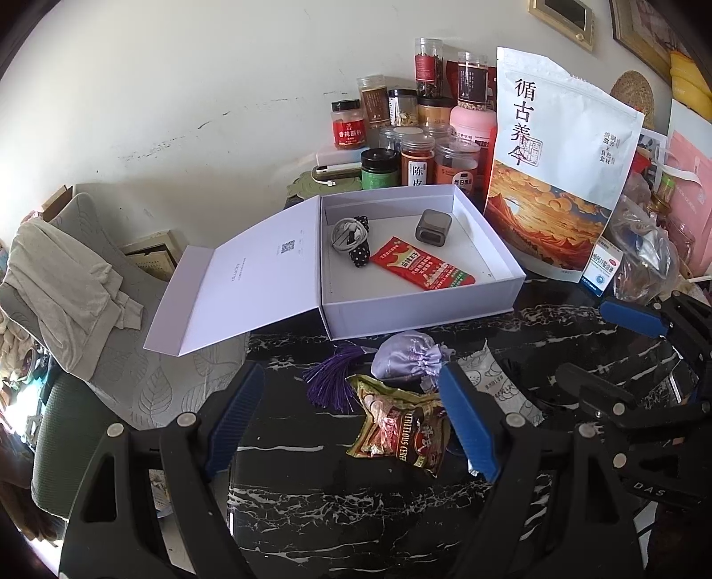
### Compute the depth of the purple tassel at (331, 382) in camera coordinates.
Approx. 25.7 cm.

### Along the viewing direction, how far away is the white cardboard box at (422, 302)?
Approx. 26.8 cm.

### The lilac satin drawstring pouch at (406, 360) vs the crinkled red-and-gold snack packet at (400, 432): is the first one nearer the camera?
No.

### Which is at less depth: the tall white printed pouch at (556, 178) or the spot at (170, 180)?
The tall white printed pouch at (556, 178).

### Tell me how far into the scene the black marble-veined bench at (338, 499) sits, measured from the camera.
Approx. 18.3 cm.

